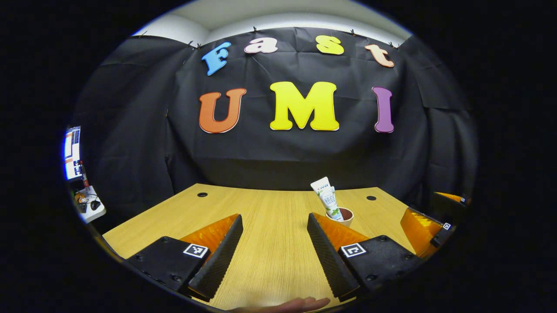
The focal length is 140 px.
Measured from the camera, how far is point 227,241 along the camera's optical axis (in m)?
0.087

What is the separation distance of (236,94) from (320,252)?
66.6cm

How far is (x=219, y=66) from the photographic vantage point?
1.742ft

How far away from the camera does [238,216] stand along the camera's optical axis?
5.53 inches

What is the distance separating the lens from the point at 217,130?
1.883ft

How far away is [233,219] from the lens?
136 mm

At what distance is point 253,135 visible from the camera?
0.555 meters

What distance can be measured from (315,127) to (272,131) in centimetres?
16.9

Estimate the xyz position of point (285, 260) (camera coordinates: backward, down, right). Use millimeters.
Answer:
(-226, 248, 18)

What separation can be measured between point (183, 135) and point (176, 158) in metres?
0.149

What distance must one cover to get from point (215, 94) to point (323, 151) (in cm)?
57.8

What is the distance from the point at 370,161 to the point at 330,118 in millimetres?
271

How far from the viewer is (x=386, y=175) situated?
1.627 feet

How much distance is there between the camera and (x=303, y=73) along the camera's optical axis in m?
0.471

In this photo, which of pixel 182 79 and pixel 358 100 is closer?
pixel 358 100

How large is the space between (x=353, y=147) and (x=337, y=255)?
0.506m

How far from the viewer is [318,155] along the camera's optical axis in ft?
1.677

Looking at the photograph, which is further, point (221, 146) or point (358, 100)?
point (221, 146)

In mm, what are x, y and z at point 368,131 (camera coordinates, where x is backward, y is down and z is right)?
(-452, -124, 357)

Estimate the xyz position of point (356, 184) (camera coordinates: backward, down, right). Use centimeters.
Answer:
(-52.0, 12.0, 33.8)

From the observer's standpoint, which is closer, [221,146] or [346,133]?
[346,133]
